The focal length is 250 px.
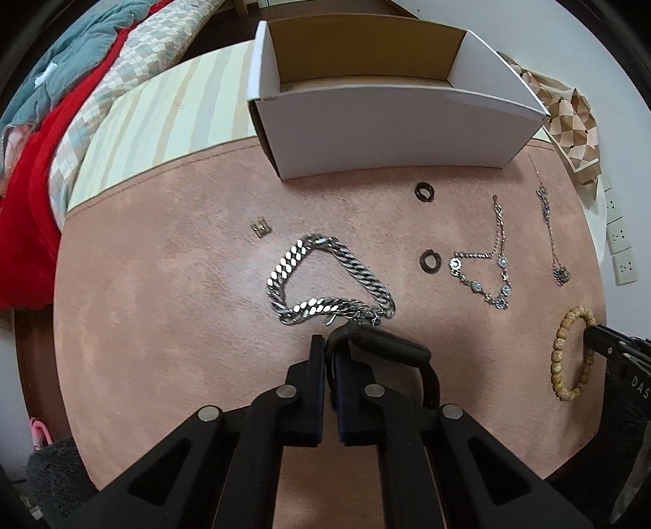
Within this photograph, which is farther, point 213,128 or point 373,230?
point 213,128

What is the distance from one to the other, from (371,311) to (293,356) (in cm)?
4.9

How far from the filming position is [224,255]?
14.6 centimetres

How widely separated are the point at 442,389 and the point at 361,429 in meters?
0.090

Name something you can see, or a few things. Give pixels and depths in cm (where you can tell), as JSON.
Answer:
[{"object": "white box", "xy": [391, 121], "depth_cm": 11.8}, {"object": "gem-set chain", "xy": [489, 264]}, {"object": "pink mat", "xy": [170, 284], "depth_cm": 14.3}]

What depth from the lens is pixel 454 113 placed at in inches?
4.23

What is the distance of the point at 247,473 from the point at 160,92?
35.9 centimetres

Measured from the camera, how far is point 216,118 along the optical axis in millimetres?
179

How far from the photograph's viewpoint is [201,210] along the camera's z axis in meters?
0.155

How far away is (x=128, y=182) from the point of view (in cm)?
16.9

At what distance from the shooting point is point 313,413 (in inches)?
2.54

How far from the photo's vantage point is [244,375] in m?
0.128

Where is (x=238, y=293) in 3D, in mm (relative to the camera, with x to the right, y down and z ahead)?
(-51, 16, 140)

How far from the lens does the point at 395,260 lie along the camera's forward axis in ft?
0.465

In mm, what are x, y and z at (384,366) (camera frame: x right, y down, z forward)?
(32, 55, 126)

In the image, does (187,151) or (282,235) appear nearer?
(282,235)

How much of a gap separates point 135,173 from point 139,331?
0.143 meters
